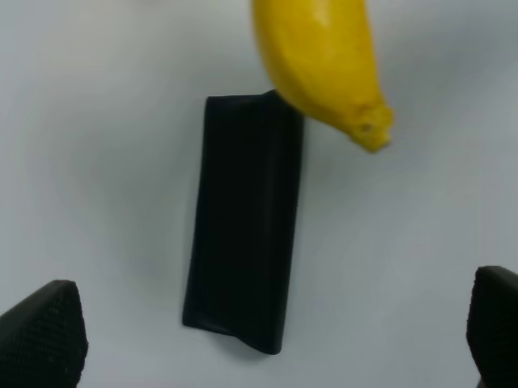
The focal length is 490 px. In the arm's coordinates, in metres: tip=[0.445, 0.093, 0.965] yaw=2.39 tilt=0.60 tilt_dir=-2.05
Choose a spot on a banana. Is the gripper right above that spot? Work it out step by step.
Banana: at (329, 66)
Going straight down, the gripper lands at: (326, 284)
Error right in the image ≈ 0.015 m
Error up in the image ≈ 0.079 m
Image right, in the arm's axes = (cos(yaw), sin(yaw)) = (cos(2.39), sin(2.39)) = (-0.731, 0.683)
Image up, in the arm's axes = (-sin(yaw), cos(yaw)) = (-0.683, -0.731)
Move = error right × image right + error up × image up = 0.015 × (-0.731, 0.683) + 0.079 × (-0.683, -0.731) = (-0.065, -0.048) m
Goal = tip + move = (0.445, 0.093) + (-0.065, -0.048) = (0.380, 0.045) m
Length of the move = √((-0.065)² + (-0.048)²) = 0.081 m
Lined up (within 0.02 m)? 0.081 ≥ 0.02, so no
